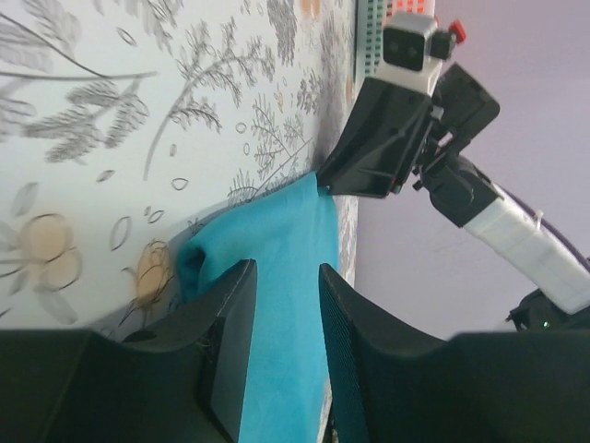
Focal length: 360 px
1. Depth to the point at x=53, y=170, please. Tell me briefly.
Maybe 74 millimeters.
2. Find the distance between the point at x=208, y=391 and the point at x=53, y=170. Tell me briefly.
55 millimeters or so.
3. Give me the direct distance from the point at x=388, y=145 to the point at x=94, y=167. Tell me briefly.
They're about 276 millimeters apart.
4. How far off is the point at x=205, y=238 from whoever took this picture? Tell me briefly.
I'd estimate 123 millimeters.
